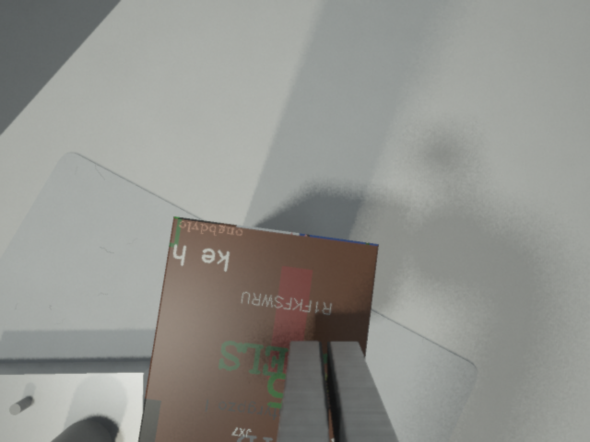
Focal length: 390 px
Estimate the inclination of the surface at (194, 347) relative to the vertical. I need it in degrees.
90°.

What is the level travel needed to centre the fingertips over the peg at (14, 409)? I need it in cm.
23 cm.

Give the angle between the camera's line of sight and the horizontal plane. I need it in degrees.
85°.

